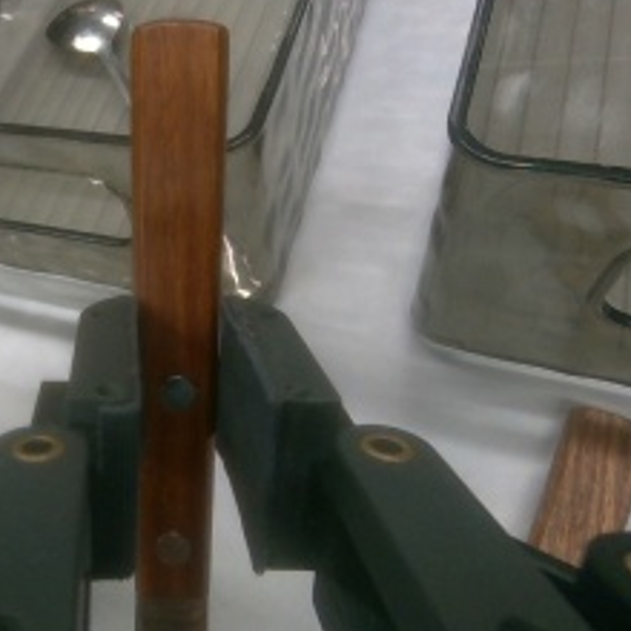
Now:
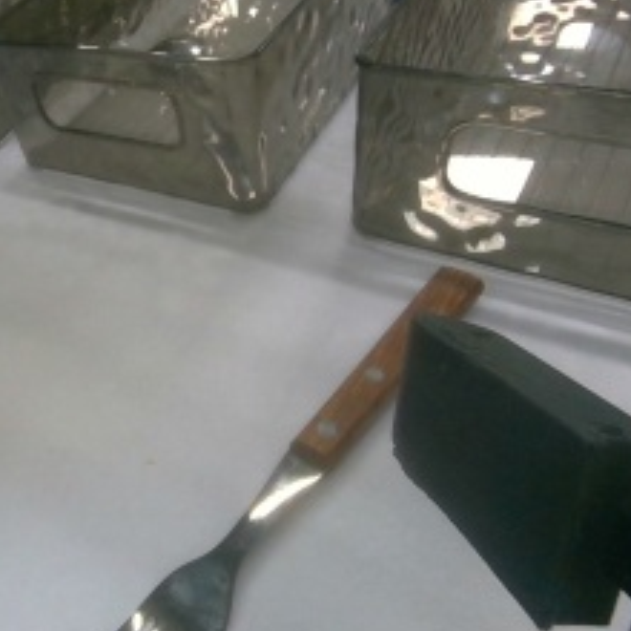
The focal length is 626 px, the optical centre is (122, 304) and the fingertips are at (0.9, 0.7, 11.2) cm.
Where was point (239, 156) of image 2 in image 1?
[233, 254]
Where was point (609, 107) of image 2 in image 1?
out of view
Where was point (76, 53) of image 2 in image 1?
out of view
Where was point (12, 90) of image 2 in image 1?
out of view
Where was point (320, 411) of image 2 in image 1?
out of view
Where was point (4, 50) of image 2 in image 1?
out of view
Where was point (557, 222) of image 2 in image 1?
out of view
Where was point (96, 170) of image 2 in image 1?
[13, 258]
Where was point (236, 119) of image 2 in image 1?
[225, 216]
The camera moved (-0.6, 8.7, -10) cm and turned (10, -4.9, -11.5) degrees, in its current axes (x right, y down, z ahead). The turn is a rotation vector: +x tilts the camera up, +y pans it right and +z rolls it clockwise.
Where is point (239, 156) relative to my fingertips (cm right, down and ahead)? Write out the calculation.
Same point in image 1: (233, 254)
Lens distortion: small
Corrected for the turn = (233, 254) rotated by (-10, 4.9, 11.5) degrees = (287, 392)
Parallax in y = 392 - 156 = 236 px
Pixels from centre = 392 - 304 = 88 px
Depth = (focal length × move down - pixels from centre × move ahead) / parallax = (626 × 8.7 - 88 × (-10)) / 236 = (5446.2 - (-880)) / 236 = 6326.2 / 236 = 26.8 cm
Right of the camera = (x - centre x) × depth / focal length = (239 - 122) × 26.8 / 626 = 5.0 cm
Down from the camera = (y - centre y) × depth / focal length = (156 - 304) × 26.8 / 626 = -6.3 cm
From the fingertips = (right, down, depth) - fingertips = (5.0, -6.3, 26.8) - (0.9, 0.7, 11.2) = (4.1, -7.0, 15.6) cm
Is that point where the fingertips would close? no
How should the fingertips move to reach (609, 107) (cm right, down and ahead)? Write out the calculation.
Same point in image 1: out of view, so can't triangulate
Depth by eye ≈ 17.3 cm
Right of the camera ≈ 13.6 cm
Down from the camera ≈ -5.5 cm
From the fingertips = (right, down, depth) - fingertips = (13.6, -5.5, 17.3) - (0.9, 0.7, 11.2) = (12.7, -6.2, 6.1) cm
Is that point where the fingertips would close? no
